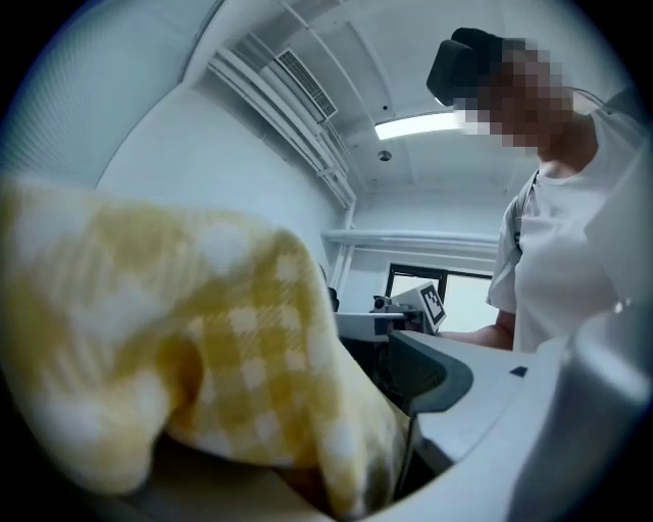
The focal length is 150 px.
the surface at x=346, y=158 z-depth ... 2.33 meters
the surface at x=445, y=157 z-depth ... 1.81 meters
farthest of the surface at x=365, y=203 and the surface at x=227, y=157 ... the surface at x=365, y=203
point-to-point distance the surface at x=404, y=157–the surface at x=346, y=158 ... 0.99 meters
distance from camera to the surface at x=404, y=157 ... 2.16 meters
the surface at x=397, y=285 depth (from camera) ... 2.55 meters
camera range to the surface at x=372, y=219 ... 2.79 meters
